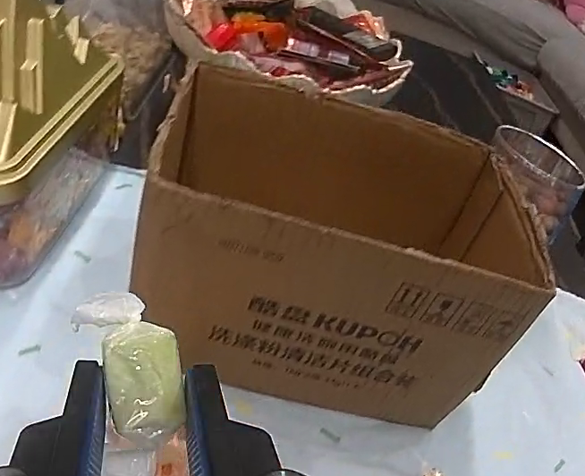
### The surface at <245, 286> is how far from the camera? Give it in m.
0.290 meters

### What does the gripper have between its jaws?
It is holding a small pale green item in a clear wrapper.

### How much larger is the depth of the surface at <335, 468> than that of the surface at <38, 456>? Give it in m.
0.256 meters

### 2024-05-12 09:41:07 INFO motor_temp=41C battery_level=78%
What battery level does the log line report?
The log line reports a battery level of 78%.

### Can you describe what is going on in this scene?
An empty brown cardboard box with its top open stands on a pale, patterned tablecloth. A container with a gold lid is on the left, and a bowl full of brightly coloured packets is behind the box. A gripper reaches in from the bottom of the view, and part of a grey sofa shows in the background.

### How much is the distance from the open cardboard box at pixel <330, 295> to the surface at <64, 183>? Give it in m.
0.221 meters

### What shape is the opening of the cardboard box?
Roughly rectangular

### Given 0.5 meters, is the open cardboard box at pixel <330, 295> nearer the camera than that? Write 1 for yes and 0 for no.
1

